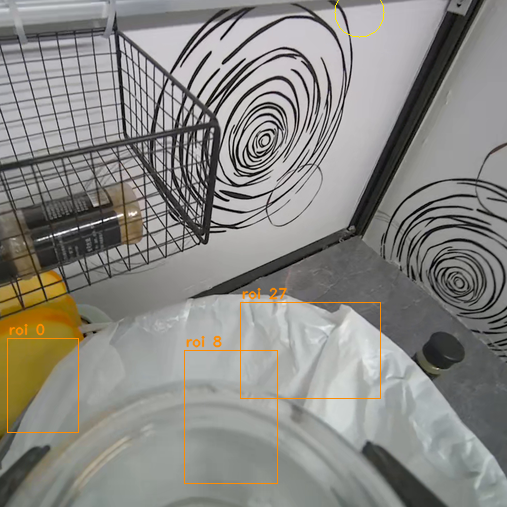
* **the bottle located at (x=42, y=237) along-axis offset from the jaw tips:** 0.120 metres
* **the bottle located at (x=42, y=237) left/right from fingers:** left 0.091 metres
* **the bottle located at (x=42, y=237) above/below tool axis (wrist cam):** up 0.013 metres
